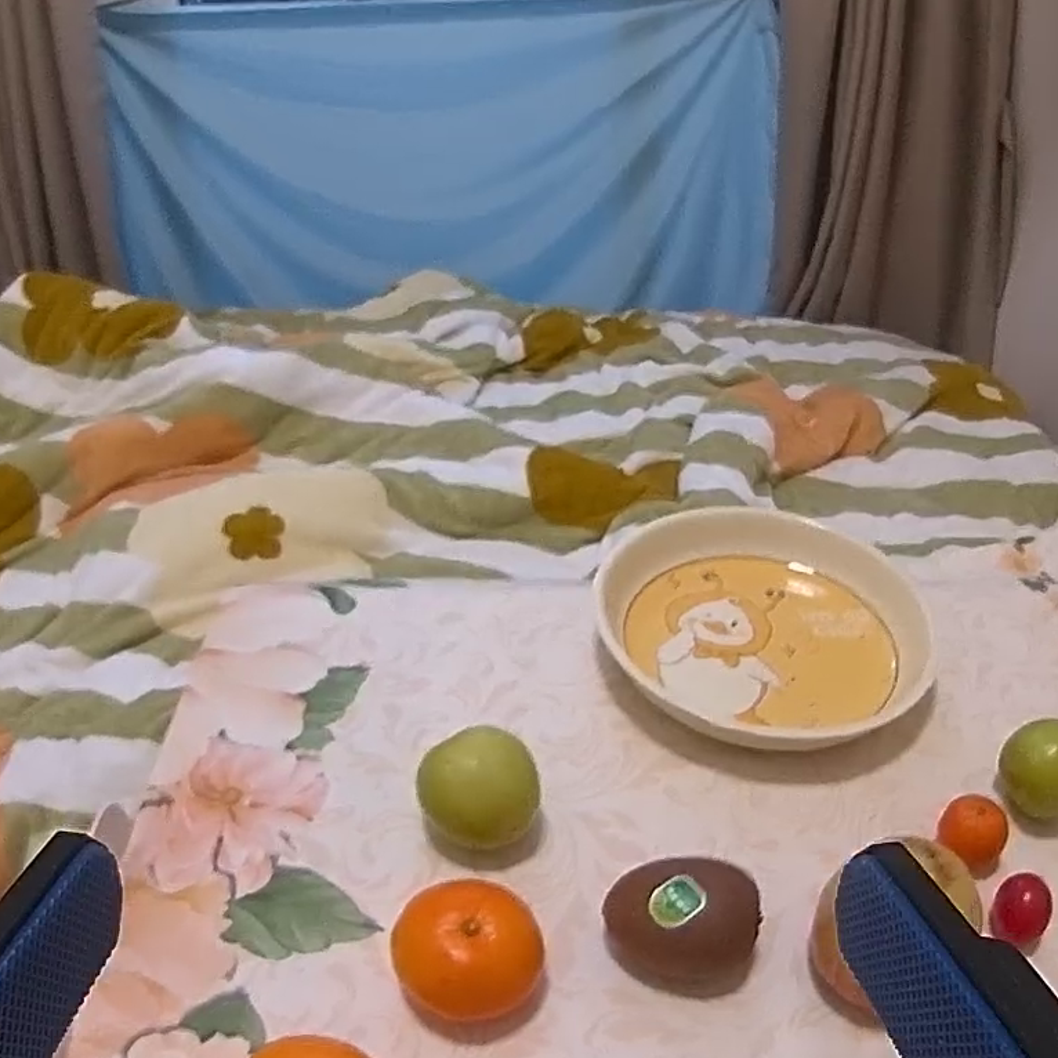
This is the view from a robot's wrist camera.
Suppose the red cherry tomato near (1021, 910) and a cup placed at the exact middle of the image trade positions. Which way does the red cherry tomato near (1021, 910) travel, right or left?
left

In a horizontally flipped copy of this photo, which side of the red cherry tomato near (1021, 910) would the big orange near (460, 941) be on: left or right?
right

